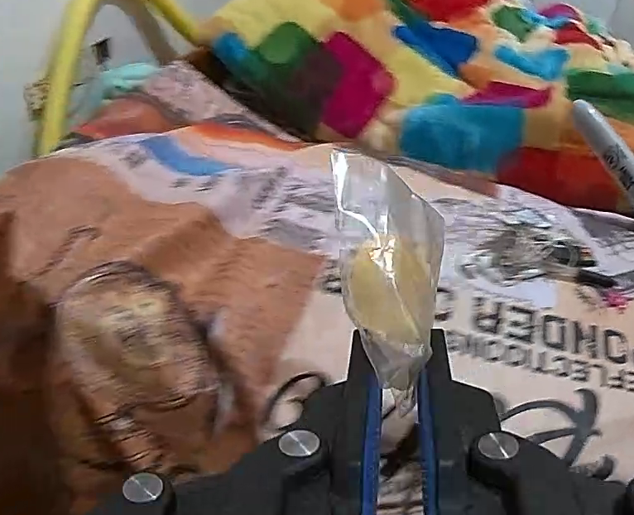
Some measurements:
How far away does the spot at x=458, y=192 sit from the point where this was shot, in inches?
Approx. 22.1 inches.
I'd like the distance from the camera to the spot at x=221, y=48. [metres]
Approx. 0.798 metres.
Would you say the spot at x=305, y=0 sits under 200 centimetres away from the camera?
Yes.
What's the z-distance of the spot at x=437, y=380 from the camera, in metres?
Approx. 0.096 metres.
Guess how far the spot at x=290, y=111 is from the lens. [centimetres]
Approx. 78.4 centimetres.
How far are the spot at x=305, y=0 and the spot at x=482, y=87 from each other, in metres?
Approx. 0.339 metres.
